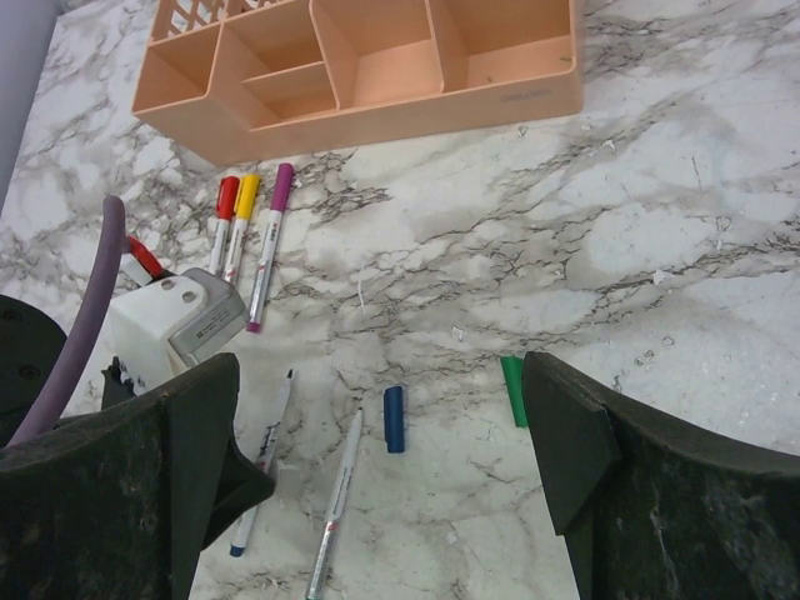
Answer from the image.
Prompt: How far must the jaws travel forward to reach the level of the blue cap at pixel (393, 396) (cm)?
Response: 7.4 cm.

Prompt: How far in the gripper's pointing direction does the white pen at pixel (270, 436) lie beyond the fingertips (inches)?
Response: Roughly 2.9 in.

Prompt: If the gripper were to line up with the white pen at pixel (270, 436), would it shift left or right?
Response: Left for the white pen at pixel (270, 436).

